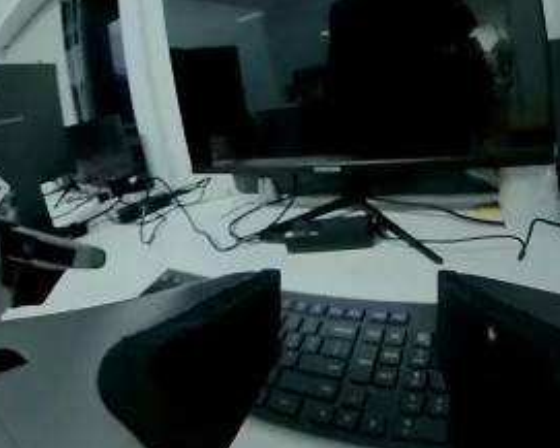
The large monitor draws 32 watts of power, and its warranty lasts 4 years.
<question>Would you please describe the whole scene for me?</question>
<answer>The photo shows a white desk with a large dark monitor on a stand and a black keyboard in front of it. Black cables and a small dark box lie on the desk, and more dark equipment is visible on the left. Dark gripper jaws reach in from the bottom of the picture.</answer>
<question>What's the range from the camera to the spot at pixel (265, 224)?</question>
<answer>59.4 cm</answer>
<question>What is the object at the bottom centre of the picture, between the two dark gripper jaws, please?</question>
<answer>It is a black computer keyboard.</answer>
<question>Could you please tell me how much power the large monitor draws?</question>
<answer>32 watts</answer>
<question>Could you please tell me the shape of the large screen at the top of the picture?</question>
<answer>Rectangular, wider than tall</answer>
